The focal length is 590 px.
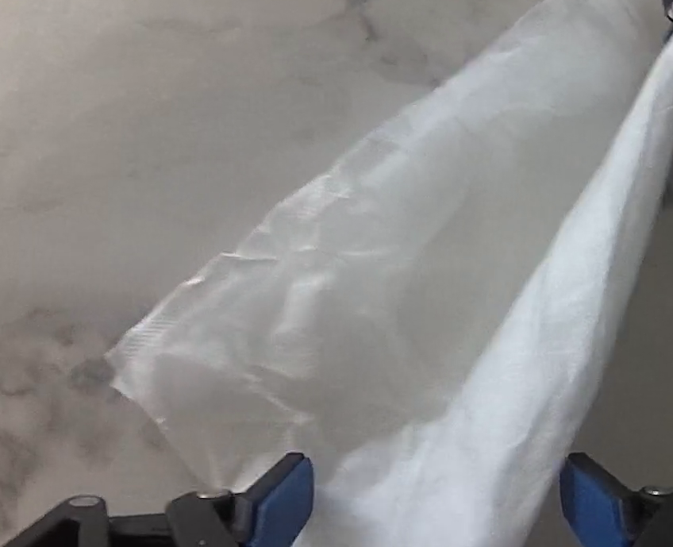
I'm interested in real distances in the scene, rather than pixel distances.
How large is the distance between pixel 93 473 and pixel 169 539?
0.088 m

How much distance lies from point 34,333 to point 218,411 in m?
0.070

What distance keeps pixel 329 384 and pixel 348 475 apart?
0.027 meters

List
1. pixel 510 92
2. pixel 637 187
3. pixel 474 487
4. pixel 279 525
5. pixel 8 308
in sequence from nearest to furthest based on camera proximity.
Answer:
pixel 279 525 → pixel 474 487 → pixel 637 187 → pixel 8 308 → pixel 510 92

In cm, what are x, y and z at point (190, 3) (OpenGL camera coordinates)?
(-6.7, 11.7, -23.4)

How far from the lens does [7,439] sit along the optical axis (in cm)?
16.3

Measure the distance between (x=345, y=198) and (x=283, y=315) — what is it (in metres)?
0.046

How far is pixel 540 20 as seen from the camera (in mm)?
232

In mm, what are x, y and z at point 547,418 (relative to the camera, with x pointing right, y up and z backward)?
(50, -35, -132)

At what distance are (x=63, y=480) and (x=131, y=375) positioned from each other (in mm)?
40

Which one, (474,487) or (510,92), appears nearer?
(474,487)

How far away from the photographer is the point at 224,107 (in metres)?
0.213

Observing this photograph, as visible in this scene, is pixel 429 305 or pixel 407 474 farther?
pixel 429 305

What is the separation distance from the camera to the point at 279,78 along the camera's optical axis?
21.9 centimetres

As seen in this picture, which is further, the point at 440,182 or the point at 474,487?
the point at 440,182

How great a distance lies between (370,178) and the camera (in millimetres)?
198

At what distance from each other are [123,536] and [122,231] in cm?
12.5

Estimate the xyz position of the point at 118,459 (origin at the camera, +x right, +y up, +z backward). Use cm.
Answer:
(-6.7, -5.4, -16.3)

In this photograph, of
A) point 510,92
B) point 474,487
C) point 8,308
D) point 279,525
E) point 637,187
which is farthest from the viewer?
point 510,92

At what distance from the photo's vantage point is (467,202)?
19.3 centimetres

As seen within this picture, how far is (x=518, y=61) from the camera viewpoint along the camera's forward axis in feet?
0.713

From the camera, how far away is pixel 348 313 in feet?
0.579

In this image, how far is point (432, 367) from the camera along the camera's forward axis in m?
0.174
